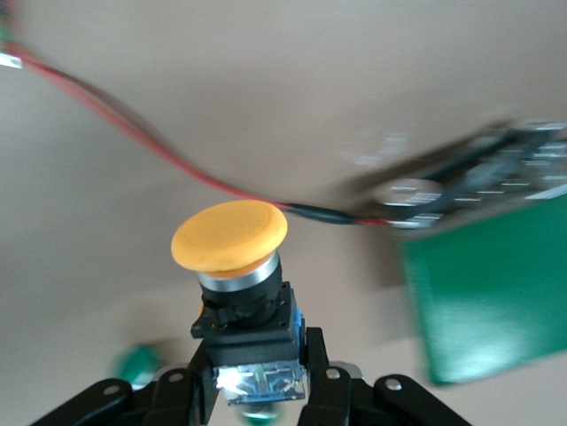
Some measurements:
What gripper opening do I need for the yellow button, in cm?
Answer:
About 4 centimetres.
